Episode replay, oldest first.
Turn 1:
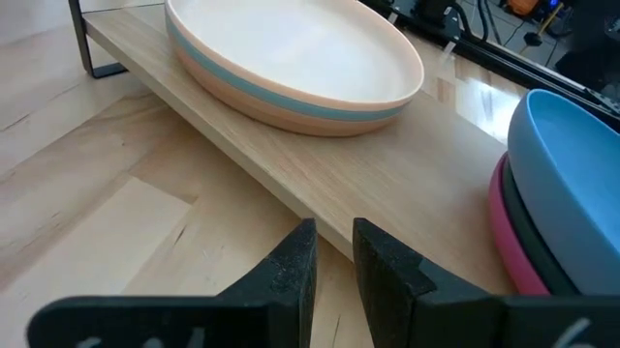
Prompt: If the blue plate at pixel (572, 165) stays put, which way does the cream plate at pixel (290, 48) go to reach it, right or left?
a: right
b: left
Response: a

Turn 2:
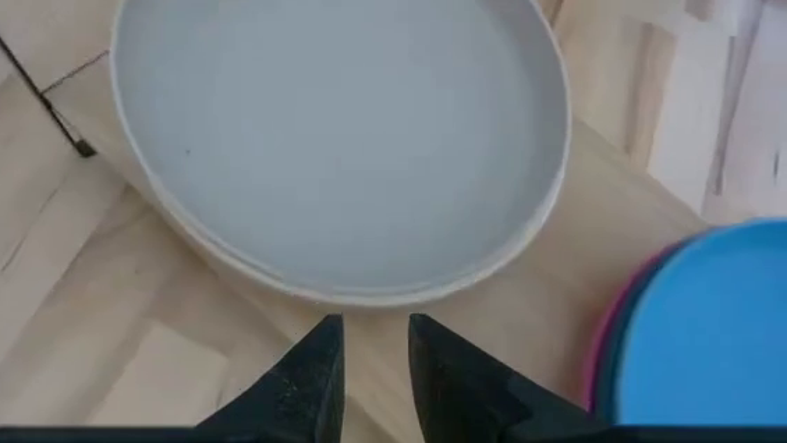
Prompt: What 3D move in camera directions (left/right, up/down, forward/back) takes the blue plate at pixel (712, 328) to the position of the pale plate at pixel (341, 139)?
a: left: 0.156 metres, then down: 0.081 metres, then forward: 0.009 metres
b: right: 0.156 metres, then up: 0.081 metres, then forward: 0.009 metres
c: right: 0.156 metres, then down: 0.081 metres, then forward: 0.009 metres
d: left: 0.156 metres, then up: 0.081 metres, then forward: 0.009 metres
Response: d

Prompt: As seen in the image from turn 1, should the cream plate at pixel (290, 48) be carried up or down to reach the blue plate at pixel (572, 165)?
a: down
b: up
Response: a

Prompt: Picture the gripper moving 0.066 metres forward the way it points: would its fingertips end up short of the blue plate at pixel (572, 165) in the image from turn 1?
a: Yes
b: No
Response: a

